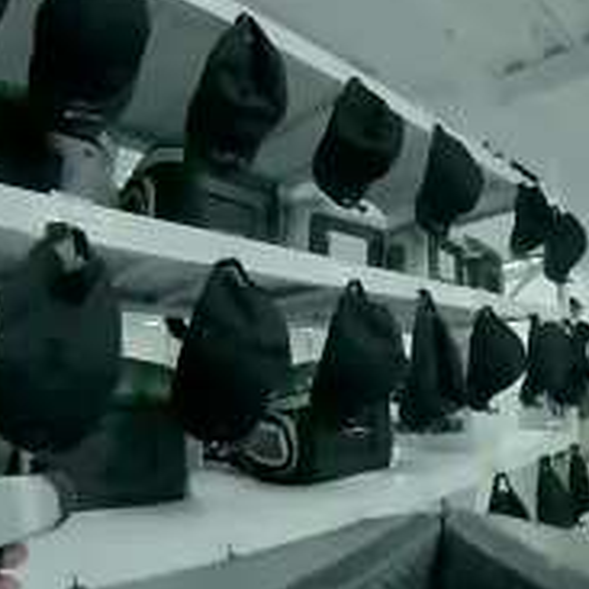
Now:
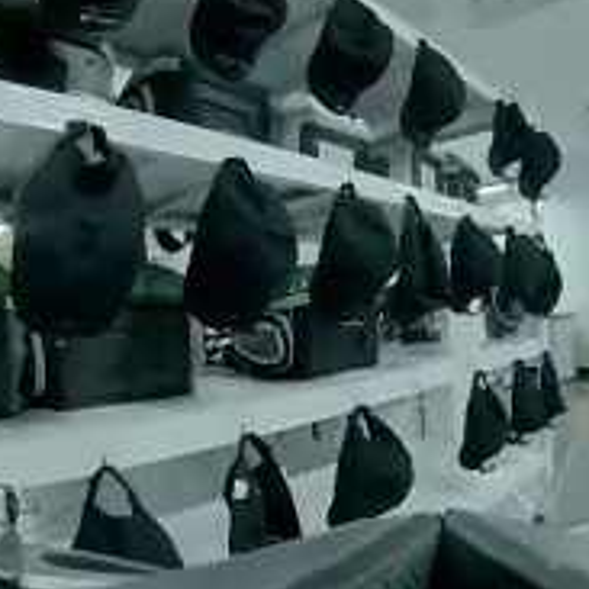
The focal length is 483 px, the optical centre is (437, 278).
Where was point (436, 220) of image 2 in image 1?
[452, 313]
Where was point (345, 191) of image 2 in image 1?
[352, 289]
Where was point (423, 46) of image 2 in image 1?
[438, 132]
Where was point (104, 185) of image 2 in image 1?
[79, 294]
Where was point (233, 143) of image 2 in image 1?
[228, 242]
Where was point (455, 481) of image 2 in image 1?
hidden
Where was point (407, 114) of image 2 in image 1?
[422, 202]
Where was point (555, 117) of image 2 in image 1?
[581, 194]
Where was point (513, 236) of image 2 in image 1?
[537, 325]
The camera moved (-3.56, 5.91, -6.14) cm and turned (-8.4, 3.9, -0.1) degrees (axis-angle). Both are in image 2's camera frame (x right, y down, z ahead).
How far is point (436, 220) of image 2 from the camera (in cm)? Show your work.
Same point in image 1: (452, 313)
Lens distortion: small
Without the rotation = (452, 313) rotated by (8.4, -3.9, 0.1) degrees = (419, 242)
Disparity in y = 242 - 220 = 22 px
Pixels from centre = 242 - 278 = -36 px
Depth = (focal length × move down - pixels from centre × move ahead) / disparity = (483 × 5.91 - (-36) × (-6.14)) / 22 = (2854.53 - 221.04) / 22 = 2633.49 / 22 = 119.7 cm
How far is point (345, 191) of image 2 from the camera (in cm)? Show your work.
Same point in image 1: (352, 289)
Lens distortion: small
Without the rotation = (352, 289) rotated by (8.4, -3.9, 0.1) degrees = (317, 217)
Disparity in x = 317 - 345 = -28 px
Pixels from centre = 317 - 437 = -120 px
Depth = (focal length × move right - pixels from centre × move ahead) / disparity = (483 × (-3.56) - (-120) × (-6.14)) / (-28) = (-1719.48 - 736.8) / (-28) = -2456.28 / (-28) = 87.7 cm
